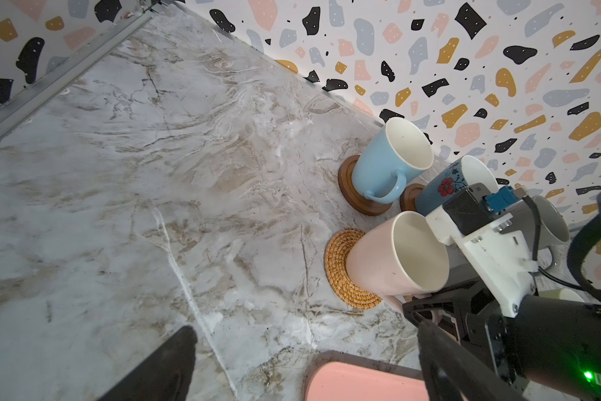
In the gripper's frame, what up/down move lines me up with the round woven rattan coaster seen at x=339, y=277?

0.127 m down

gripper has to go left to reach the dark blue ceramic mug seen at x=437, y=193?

no

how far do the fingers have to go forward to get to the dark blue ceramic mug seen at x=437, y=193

0.273 m

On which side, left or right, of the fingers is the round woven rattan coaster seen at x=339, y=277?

right

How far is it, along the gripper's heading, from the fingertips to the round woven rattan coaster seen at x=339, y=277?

0.168 m

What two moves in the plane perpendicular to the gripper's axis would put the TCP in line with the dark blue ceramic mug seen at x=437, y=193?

0.213 m right and 0.058 m down

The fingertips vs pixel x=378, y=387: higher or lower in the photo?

higher

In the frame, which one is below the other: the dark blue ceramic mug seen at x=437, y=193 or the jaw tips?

the jaw tips

